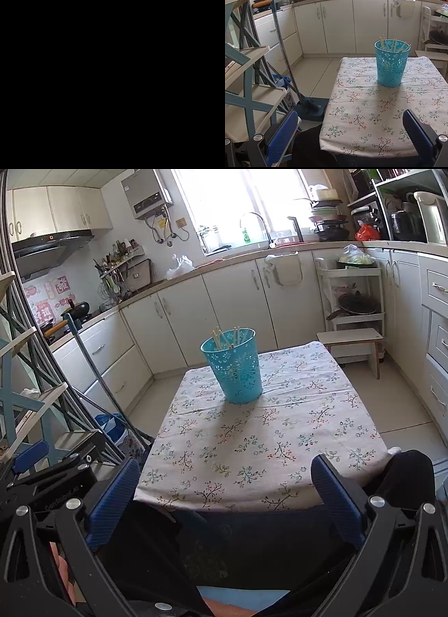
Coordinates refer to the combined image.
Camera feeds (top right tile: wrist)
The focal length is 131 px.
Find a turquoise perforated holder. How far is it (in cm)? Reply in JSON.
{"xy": [390, 63], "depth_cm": 43.7}
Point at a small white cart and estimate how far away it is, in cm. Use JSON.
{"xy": [440, 46], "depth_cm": 105.5}
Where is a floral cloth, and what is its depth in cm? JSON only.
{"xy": [393, 111], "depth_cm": 39.8}
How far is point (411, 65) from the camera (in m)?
0.621
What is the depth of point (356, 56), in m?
1.612
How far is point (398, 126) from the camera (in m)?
0.347
